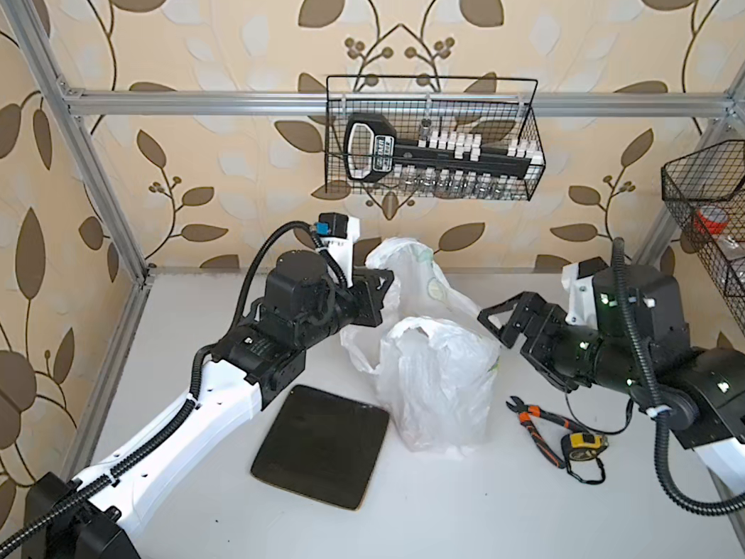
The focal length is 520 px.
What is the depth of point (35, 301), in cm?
90.1
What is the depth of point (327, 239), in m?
0.645
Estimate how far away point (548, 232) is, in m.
1.186
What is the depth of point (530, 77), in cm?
89.5
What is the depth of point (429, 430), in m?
0.832
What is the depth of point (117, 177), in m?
1.086
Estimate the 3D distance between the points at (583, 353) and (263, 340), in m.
0.337
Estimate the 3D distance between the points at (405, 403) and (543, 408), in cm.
31.9
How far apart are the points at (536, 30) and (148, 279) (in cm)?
96.7
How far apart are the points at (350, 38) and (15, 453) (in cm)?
87.2
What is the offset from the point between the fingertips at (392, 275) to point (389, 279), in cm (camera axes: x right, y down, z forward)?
-0.5, 0.6, -1.1
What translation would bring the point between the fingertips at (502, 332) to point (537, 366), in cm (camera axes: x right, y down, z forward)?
2.0, 3.9, -7.2
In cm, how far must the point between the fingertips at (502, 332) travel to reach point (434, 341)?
8.7
